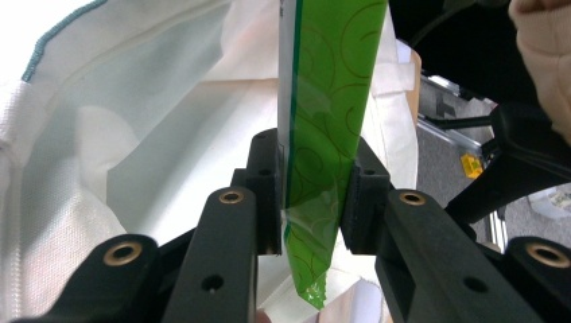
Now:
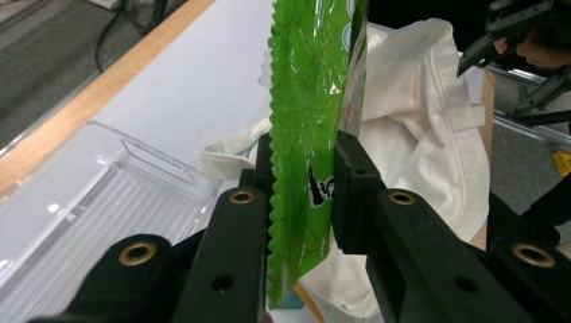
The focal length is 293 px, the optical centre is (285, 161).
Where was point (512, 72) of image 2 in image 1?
[431, 78]
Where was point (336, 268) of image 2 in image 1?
hidden
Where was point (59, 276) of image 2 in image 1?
out of view
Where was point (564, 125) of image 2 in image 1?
[470, 131]
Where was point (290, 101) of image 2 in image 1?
moved
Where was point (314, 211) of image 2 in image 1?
moved
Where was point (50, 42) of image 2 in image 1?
out of view
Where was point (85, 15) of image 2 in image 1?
out of view
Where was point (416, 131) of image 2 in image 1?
hidden
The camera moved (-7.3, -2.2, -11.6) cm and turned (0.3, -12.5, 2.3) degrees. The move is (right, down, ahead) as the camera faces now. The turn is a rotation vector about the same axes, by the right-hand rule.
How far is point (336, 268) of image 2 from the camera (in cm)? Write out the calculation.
Same point in image 1: hidden, so can't triangulate
Estimated depth ≈ 27.1 cm
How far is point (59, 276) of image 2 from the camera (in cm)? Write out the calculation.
Same point in image 1: out of view, so can't triangulate
Estimated depth ≈ 28.4 cm
